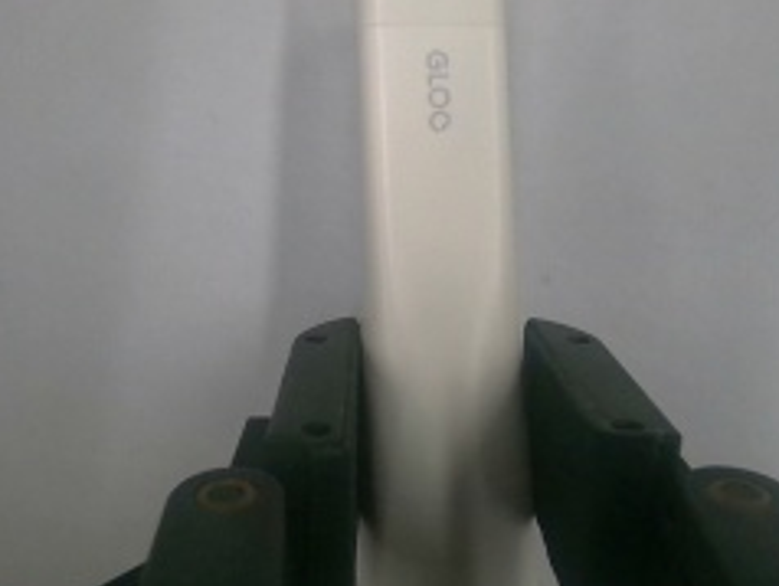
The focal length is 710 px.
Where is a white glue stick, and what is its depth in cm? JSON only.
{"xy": [443, 188], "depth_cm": 8.6}
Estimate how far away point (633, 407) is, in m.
0.07
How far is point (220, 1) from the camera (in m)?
0.11
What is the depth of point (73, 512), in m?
0.12
